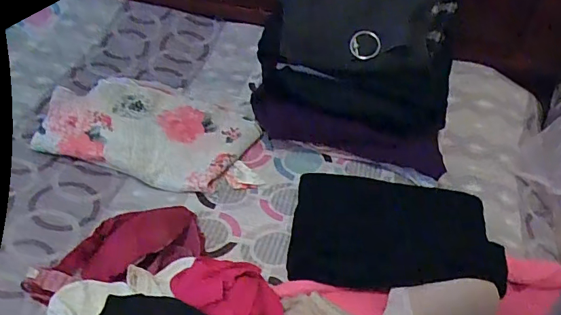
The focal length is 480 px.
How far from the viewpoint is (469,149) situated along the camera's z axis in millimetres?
924

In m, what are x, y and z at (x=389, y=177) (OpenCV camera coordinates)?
(0.197, 0.036, 0.873)

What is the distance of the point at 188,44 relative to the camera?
116.5 cm

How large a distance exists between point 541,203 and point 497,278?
298 millimetres

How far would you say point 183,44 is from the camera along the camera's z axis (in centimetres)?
116.0

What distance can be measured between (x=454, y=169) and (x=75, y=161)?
0.676 meters

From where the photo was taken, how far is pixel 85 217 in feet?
2.528

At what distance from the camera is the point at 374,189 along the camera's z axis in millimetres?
813

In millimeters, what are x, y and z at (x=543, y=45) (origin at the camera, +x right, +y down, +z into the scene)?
(570, -242, 1048)

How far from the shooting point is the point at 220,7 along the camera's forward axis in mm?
1255

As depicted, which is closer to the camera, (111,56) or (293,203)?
(293,203)

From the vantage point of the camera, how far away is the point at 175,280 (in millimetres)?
624

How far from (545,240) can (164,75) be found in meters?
0.830

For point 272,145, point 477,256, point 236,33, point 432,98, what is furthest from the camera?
point 236,33

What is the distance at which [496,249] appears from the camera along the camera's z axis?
2.258 feet

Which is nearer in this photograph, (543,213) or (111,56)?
(543,213)

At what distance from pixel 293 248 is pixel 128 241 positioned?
0.244 metres

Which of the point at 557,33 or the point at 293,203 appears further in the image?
the point at 557,33

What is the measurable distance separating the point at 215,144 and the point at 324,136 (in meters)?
0.196

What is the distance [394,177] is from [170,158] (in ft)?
1.303

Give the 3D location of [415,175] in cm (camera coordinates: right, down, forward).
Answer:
(23.4, 3.1, 83.9)

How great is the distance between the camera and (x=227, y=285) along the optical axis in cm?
58.3

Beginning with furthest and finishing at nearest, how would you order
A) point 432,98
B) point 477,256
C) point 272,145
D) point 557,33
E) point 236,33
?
point 236,33
point 557,33
point 272,145
point 432,98
point 477,256
